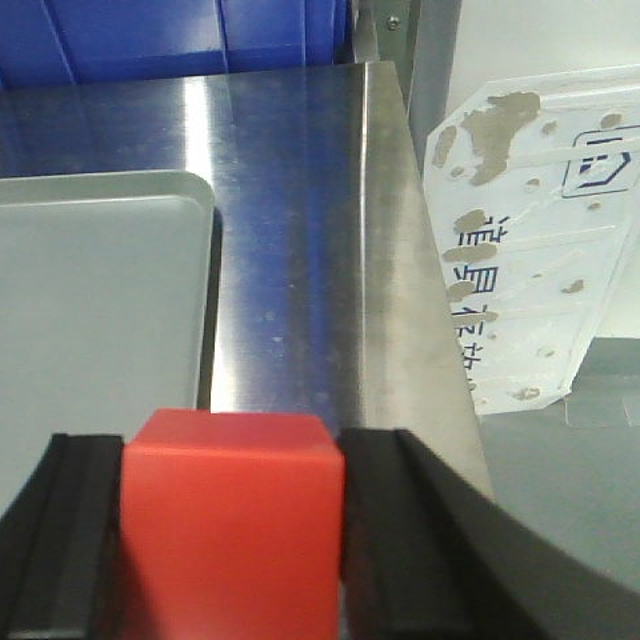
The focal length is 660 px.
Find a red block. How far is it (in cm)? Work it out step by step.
Pixel: (231, 500)
Edge pixels: (122, 524), (340, 524)
Size in the image = 340 - 122 = 218 px
Real size ~ 3.2 cm
Distance from the camera = focal length * real size / size in the image = 660 * 3.2 / 218 = 9.7 cm
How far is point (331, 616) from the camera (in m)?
0.099
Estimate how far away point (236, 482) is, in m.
0.095
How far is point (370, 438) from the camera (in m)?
0.107
